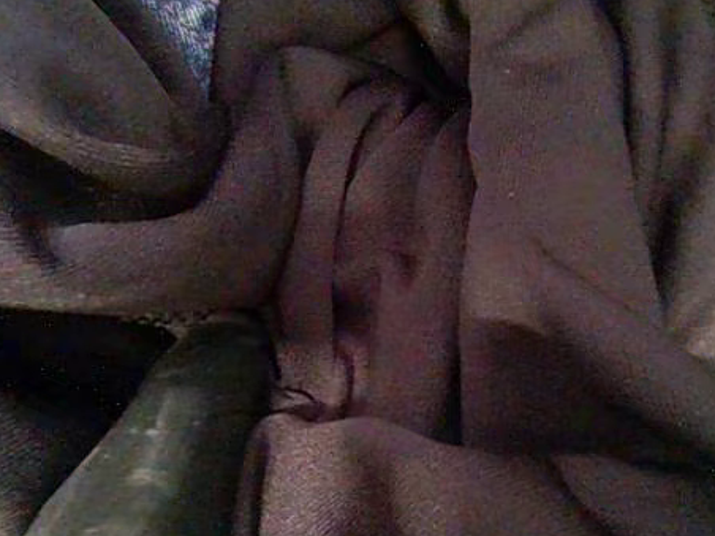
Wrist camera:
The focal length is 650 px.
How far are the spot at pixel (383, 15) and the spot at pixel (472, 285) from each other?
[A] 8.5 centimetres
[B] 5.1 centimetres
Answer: B
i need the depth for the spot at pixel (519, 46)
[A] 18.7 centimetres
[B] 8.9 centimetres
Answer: B
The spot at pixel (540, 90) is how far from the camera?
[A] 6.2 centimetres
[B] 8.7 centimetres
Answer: B
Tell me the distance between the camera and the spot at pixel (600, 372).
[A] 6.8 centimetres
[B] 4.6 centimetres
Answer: A
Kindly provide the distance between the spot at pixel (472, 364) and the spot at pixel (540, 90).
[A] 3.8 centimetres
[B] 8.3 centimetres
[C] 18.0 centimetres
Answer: A
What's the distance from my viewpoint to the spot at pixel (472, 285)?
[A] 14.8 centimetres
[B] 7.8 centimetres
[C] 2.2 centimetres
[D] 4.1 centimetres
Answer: B
